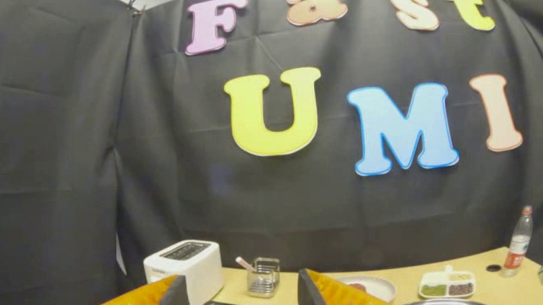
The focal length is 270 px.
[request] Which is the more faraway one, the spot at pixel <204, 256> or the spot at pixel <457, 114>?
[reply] The spot at pixel <457, 114>
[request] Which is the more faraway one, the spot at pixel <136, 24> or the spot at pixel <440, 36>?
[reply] The spot at pixel <136, 24>
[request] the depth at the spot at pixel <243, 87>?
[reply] 93.5 centimeters
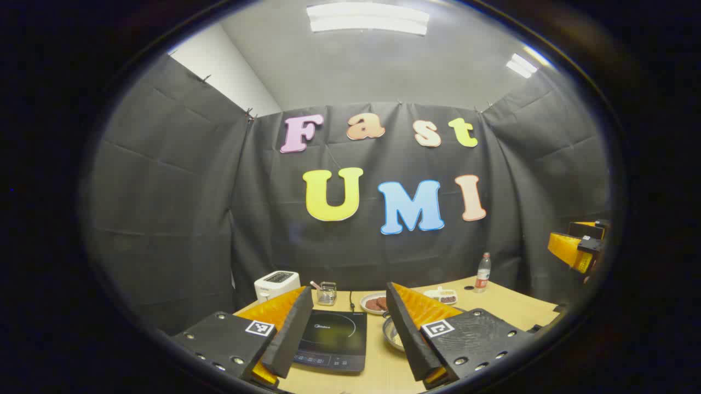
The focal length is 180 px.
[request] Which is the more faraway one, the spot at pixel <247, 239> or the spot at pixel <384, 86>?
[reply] The spot at pixel <384, 86>
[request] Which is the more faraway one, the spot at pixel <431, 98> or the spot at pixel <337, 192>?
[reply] The spot at pixel <431, 98>
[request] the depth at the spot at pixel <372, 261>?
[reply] 92.8 centimeters
